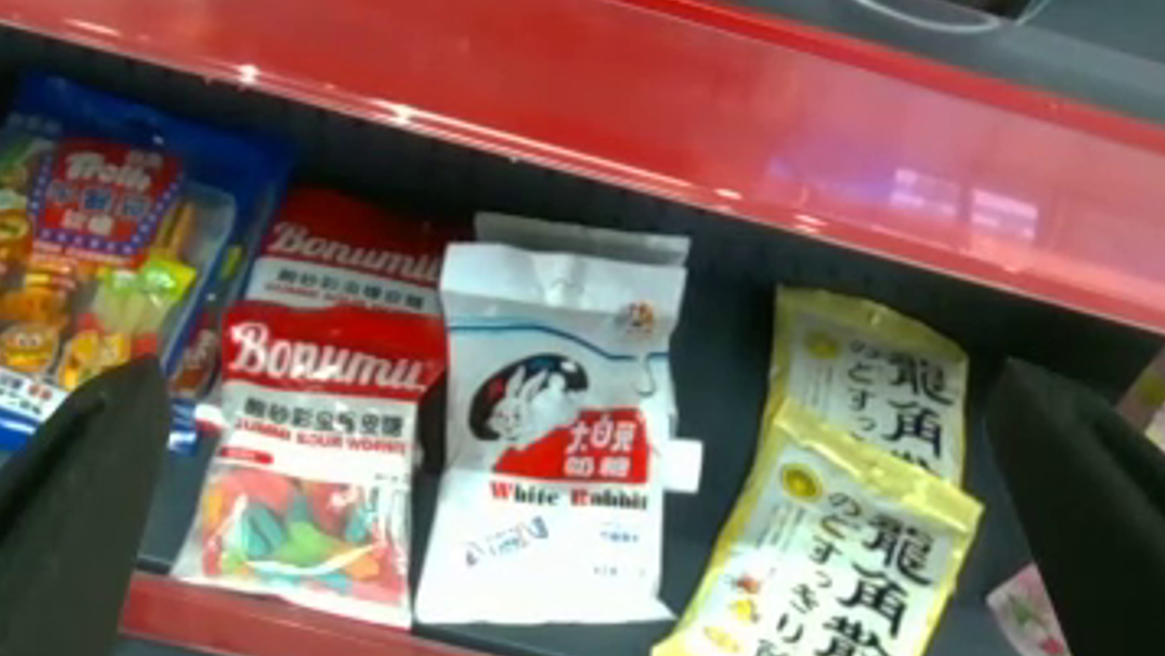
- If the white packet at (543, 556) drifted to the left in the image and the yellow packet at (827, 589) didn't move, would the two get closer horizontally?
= no
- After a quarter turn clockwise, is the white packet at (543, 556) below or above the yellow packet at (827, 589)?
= above
